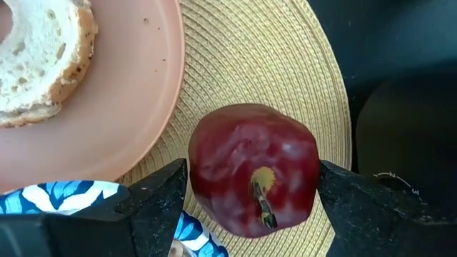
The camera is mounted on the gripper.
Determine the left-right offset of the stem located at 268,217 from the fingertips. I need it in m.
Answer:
right: 0.003 m
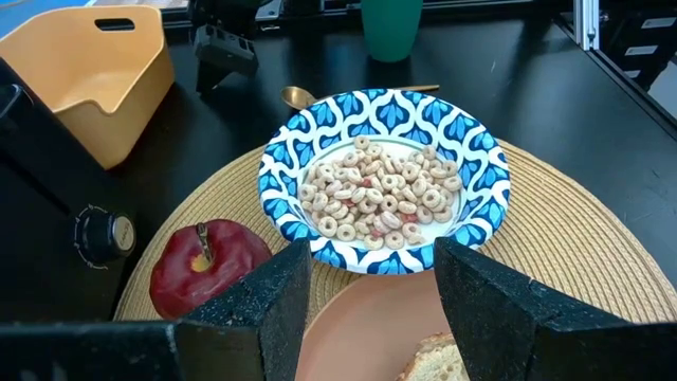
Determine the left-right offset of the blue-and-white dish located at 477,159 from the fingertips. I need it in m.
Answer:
right: 0.094 m
